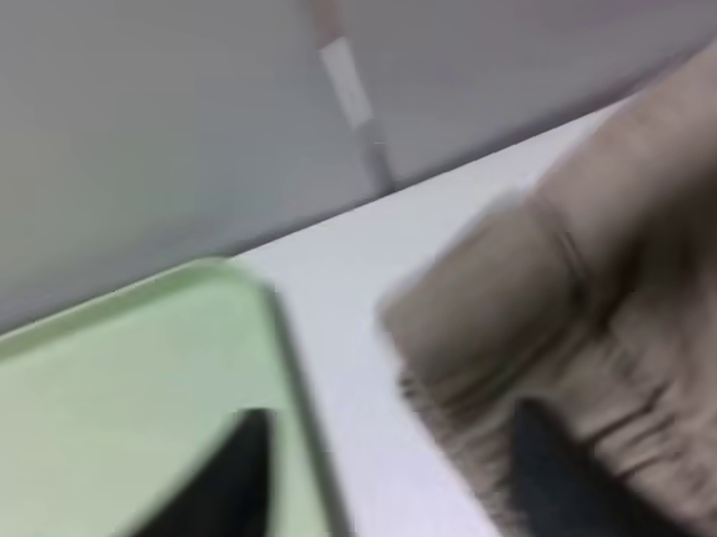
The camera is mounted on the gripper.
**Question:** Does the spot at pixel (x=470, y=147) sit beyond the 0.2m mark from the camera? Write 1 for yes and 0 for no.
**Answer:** 1

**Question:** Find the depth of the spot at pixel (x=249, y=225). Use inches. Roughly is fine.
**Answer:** 15in

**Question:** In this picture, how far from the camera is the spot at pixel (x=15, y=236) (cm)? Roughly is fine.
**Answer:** 36cm

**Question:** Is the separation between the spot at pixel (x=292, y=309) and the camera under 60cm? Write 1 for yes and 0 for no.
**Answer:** 1

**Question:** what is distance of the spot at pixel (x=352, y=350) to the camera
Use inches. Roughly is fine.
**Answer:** 12in

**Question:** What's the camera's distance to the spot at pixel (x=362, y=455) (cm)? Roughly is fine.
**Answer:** 28cm

